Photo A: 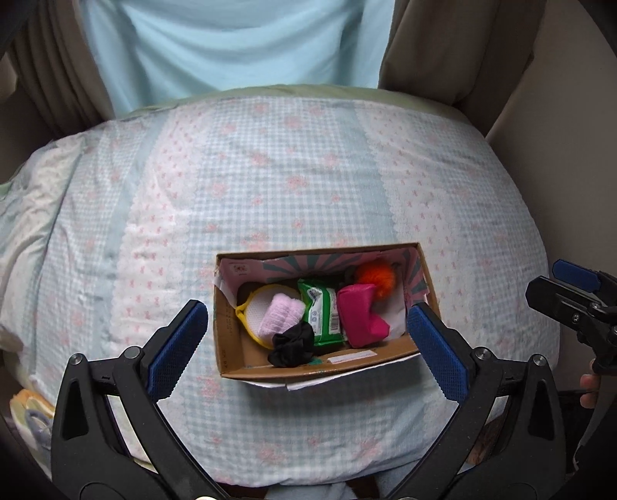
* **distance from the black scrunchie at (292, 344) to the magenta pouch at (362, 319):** 10.8 centimetres
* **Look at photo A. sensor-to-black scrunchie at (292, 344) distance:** 29.5 centimetres
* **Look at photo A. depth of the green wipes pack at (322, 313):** 34.7 centimetres
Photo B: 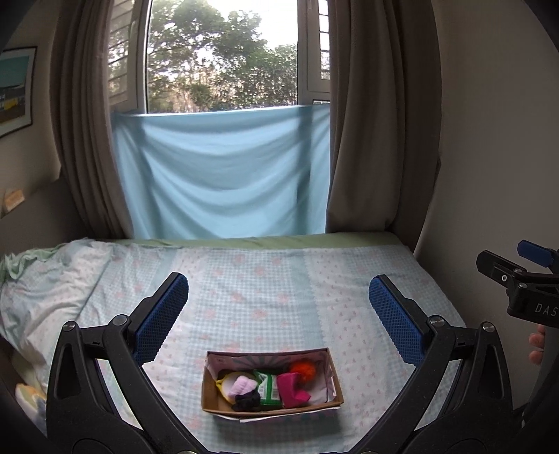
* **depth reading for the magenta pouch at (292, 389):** 38.7 centimetres
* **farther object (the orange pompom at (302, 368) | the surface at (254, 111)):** the surface at (254, 111)
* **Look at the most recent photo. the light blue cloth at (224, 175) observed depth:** 111.8 centimetres
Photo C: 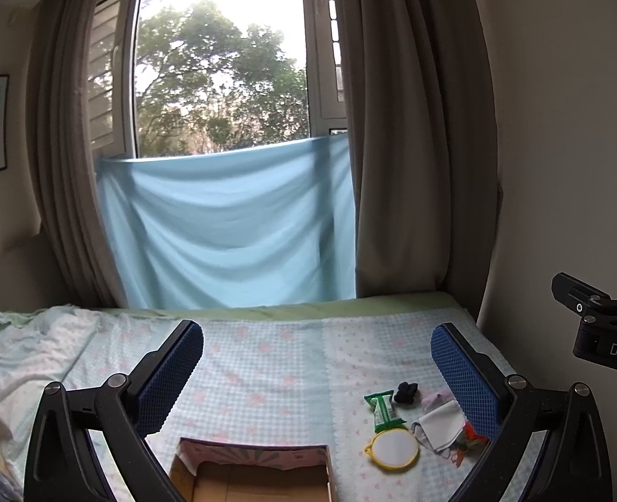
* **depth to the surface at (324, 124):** 104.5 centimetres
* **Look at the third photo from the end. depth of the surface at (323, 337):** 33.9 centimetres
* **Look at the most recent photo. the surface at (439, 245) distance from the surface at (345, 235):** 41.8 centimetres
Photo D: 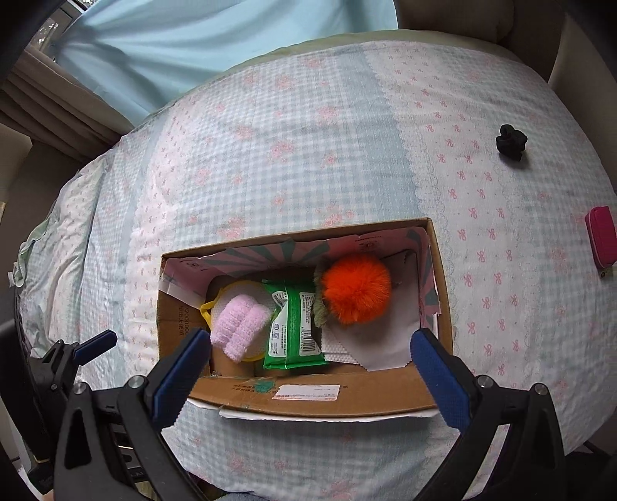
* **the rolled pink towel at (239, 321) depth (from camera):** 26.3 centimetres
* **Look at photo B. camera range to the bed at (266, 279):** 82.9 centimetres
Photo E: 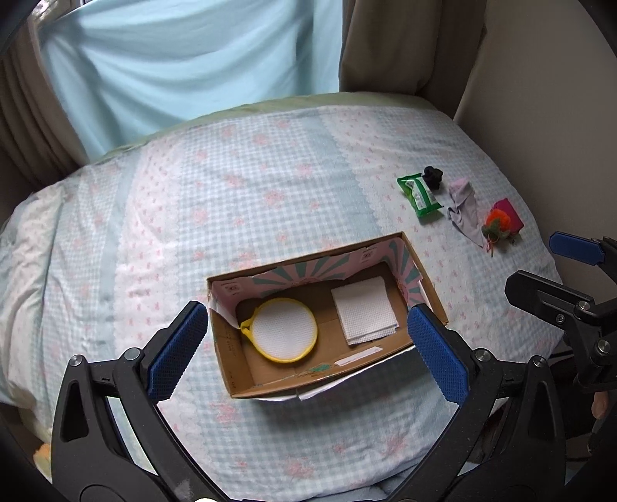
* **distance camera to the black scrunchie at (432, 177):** 51.0 centimetres
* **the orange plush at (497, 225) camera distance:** 42.1 centimetres
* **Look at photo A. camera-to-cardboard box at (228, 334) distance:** 30.6 centimetres
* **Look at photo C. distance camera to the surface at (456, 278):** 98.9 centimetres
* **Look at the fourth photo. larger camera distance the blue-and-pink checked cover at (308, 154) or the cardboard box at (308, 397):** the blue-and-pink checked cover
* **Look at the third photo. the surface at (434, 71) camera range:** 68.7 centimetres
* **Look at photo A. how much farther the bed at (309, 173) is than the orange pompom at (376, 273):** 16.3 centimetres
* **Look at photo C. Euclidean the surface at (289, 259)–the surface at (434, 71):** 97.3 centimetres
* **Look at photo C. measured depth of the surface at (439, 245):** 92.3 centimetres
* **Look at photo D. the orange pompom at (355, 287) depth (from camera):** 22.6 centimetres
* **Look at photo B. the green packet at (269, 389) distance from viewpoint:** 40.6 centimetres
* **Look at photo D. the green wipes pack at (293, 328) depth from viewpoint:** 25.7 centimetres
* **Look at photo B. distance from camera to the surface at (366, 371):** 46.3 centimetres
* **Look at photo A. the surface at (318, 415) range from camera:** 30.6 centimetres
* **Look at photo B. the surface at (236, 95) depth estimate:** 101.5 centimetres
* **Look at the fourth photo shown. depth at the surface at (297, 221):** 33.3 centimetres
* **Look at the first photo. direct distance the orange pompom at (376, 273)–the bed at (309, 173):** 28.0 centimetres
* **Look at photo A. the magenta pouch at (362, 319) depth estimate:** 32.5 centimetres
